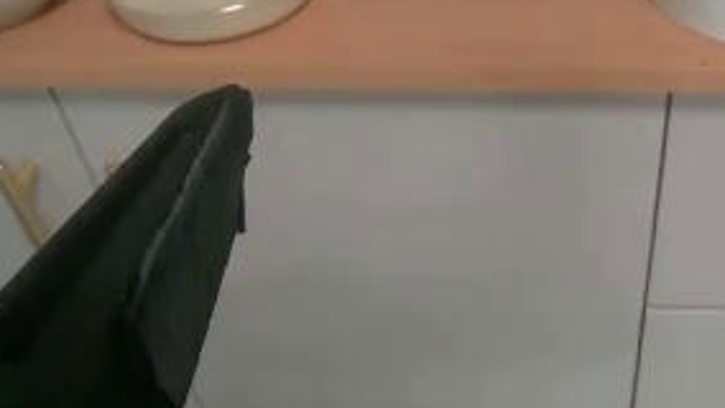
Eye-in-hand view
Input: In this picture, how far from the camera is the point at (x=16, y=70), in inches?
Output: 21 in.
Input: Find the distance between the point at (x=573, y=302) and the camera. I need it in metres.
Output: 0.64 m.
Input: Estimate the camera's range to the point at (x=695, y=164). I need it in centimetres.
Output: 51 cm.
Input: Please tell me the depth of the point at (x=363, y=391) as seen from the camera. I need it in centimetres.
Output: 78 cm.
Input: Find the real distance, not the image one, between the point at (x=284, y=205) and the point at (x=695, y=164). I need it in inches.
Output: 11 in.
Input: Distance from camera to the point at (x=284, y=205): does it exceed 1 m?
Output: Nope.
